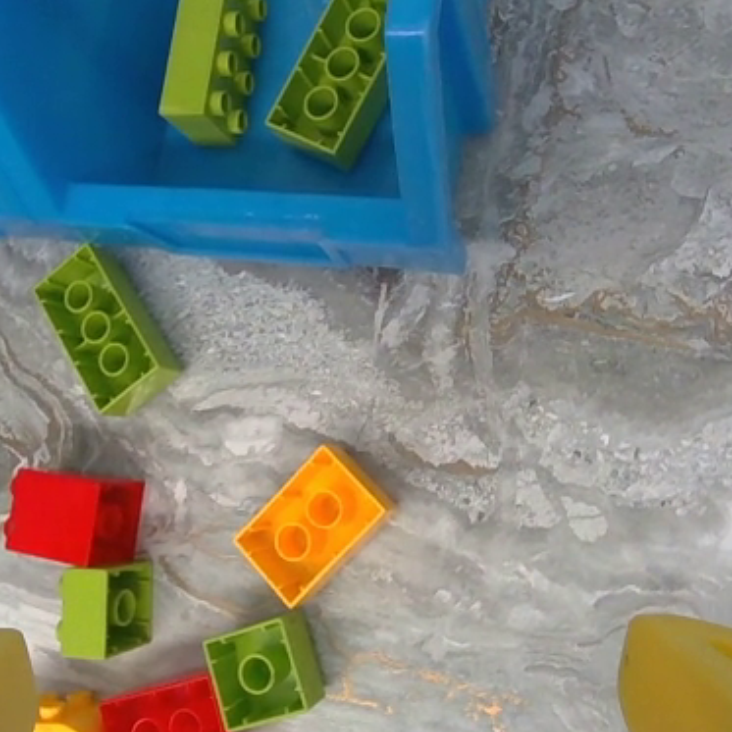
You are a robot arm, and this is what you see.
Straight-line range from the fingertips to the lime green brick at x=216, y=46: 25 cm.
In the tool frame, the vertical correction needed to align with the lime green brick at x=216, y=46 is 6 cm up.
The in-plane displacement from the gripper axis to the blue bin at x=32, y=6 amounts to 9 cm left and 7 cm up.
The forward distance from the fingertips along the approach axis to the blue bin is 20 cm.
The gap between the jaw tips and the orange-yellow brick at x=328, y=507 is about 17 cm.
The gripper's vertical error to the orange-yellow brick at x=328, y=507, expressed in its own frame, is 8 cm down.
